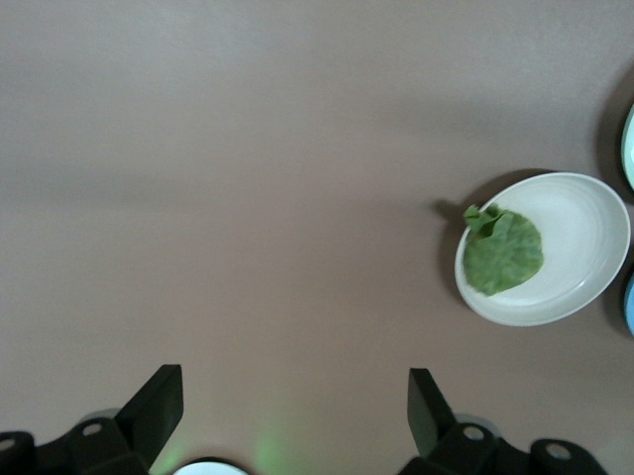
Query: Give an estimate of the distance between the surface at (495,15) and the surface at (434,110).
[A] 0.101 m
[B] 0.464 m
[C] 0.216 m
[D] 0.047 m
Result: [A]
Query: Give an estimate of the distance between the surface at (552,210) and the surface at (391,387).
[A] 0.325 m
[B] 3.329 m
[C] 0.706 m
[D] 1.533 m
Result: [A]
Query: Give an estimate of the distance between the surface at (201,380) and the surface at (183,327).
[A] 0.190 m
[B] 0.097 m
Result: [B]
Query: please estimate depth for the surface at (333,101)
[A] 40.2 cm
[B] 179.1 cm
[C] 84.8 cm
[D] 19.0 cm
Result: [A]
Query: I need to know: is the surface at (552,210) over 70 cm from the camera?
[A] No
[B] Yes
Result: [A]
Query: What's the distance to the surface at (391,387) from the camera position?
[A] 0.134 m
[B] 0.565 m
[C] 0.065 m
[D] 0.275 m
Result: [B]
